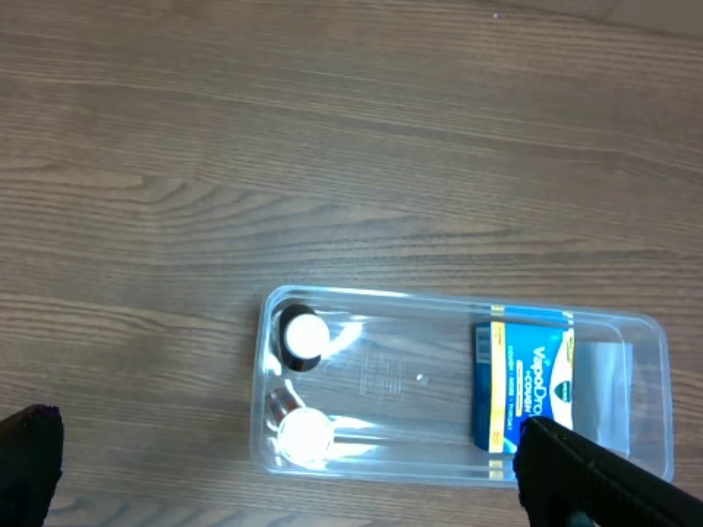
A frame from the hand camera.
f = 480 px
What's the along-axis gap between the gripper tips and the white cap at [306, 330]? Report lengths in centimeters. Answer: 19.8
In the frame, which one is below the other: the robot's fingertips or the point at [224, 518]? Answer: the point at [224, 518]
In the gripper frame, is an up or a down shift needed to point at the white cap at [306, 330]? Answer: down
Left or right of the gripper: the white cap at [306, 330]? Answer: right
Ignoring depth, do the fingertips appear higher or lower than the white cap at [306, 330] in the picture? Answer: lower
